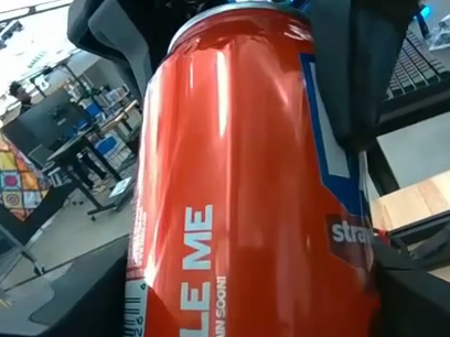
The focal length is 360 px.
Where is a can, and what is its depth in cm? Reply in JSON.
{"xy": [253, 303], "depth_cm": 6.8}
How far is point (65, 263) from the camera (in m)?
3.719
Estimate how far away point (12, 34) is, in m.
4.528
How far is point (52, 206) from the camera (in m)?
5.454
